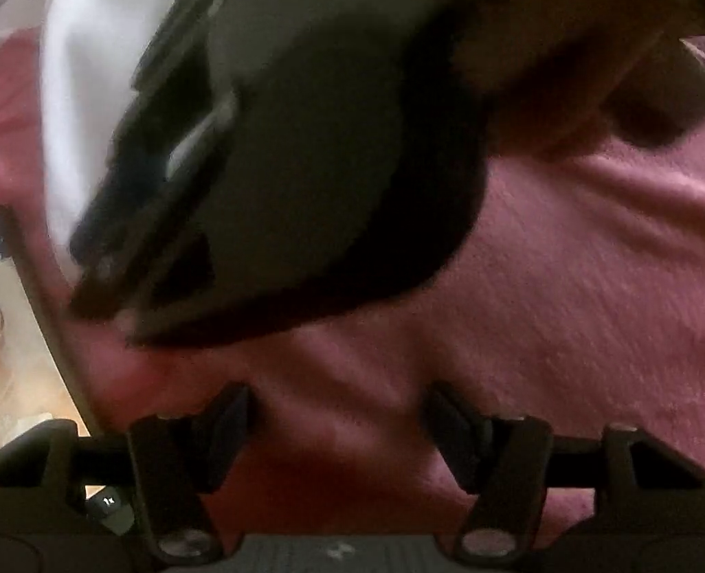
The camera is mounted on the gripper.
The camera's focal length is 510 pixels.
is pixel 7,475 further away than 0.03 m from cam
Yes.
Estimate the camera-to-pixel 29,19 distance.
About 0.251 m from the camera.
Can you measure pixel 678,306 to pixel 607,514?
Straight line: 0.115 m.
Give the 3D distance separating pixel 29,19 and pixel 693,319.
About 0.387 m, straight-line.
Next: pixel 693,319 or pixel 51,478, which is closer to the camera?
Pixel 51,478, I think.
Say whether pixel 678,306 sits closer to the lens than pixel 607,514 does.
No.
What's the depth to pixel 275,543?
It's 0.061 m away.
